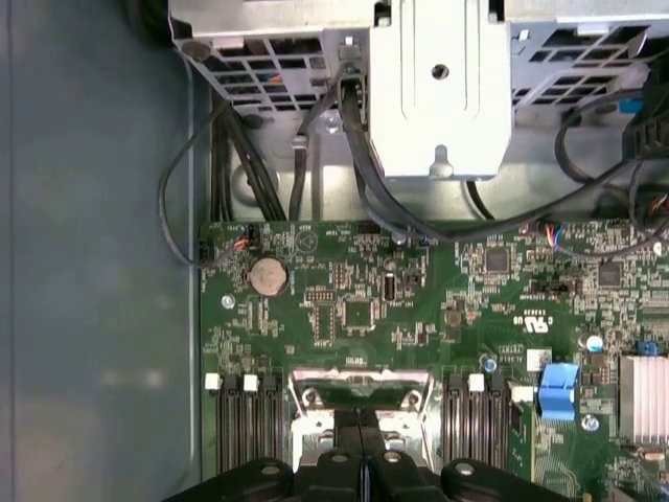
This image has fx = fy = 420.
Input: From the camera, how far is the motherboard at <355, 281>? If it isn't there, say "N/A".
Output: 226 mm
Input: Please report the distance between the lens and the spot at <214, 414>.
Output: 230 mm
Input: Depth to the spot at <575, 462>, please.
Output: 218 mm
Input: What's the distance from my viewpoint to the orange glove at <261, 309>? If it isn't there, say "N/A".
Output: N/A
